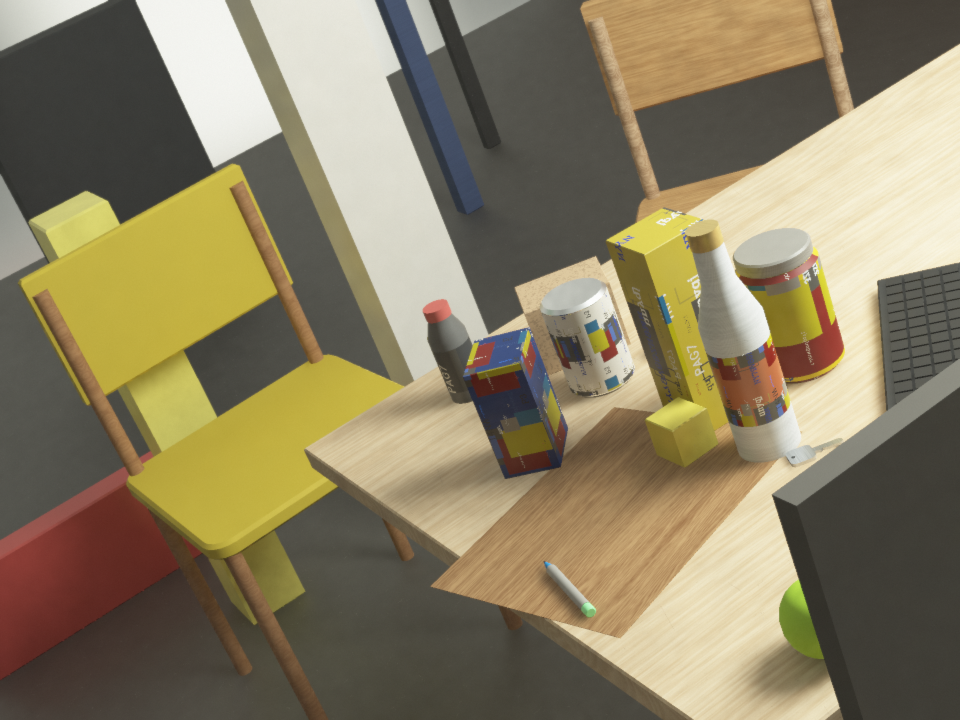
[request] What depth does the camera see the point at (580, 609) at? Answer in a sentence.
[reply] From the lens, the point at (580, 609) is about 1.27 metres away.
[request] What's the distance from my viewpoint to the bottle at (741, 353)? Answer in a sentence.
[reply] The bottle at (741, 353) is at a depth of 1.32 metres.
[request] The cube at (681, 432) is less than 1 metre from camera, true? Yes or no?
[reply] no
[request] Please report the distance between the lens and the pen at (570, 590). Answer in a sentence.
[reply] The pen at (570, 590) is at a depth of 1.29 metres.
